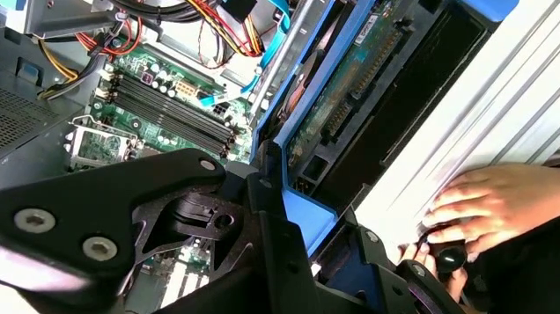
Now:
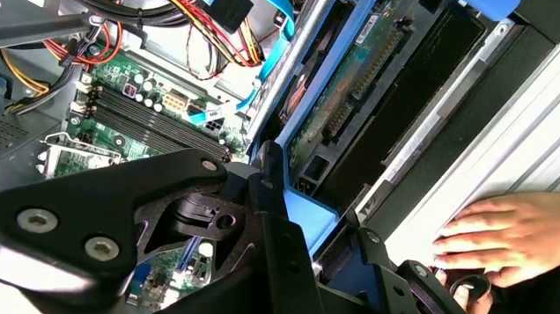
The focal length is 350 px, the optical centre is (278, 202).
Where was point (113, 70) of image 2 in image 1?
[132, 61]
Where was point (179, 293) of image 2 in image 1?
[186, 266]
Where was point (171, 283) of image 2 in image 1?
[179, 257]
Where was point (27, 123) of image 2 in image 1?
[57, 107]
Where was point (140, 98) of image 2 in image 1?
[156, 85]
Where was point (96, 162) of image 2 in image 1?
[115, 143]
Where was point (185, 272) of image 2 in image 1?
[192, 245]
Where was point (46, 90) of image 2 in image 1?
[75, 77]
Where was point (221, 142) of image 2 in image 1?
[226, 124]
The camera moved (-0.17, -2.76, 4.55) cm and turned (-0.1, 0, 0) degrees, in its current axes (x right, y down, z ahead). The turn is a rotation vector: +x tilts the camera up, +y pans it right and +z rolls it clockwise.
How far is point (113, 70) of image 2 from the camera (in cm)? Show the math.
Same point in image 1: (132, 61)
Lens distortion: small
Without the rotation = (132, 61) rotated by (0.1, 0, 0) degrees = (132, 60)
Disparity in x = 132 - 113 = 19 px
Pixels from centre = 132 - 278 = -146 px
Depth = (focal length * move right - pixels from centre * move ahead) / disparity = (350 * (-0.17) - (-146) * 4.55) / 19 = (-59.5 - (-664.3)) / 19 = 604.8 / 19 = 31.8 cm
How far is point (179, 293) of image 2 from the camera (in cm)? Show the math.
Same point in image 1: (186, 266)
Lens distortion: small
Without the rotation = (186, 266) rotated by (0.1, 0, 0) degrees = (186, 265)
Disparity in y = 265 - 293 = -28 px
Pixels from centre = 265 - 202 = 63 px
Depth = (focal length * move down - pixels from centre * move ahead) / disparity = (350 * (-2.76) - 63 * 4.55) / (-28) = (-966 - 286.65) / (-28) = -1252.65 / (-28) = 44.7 cm
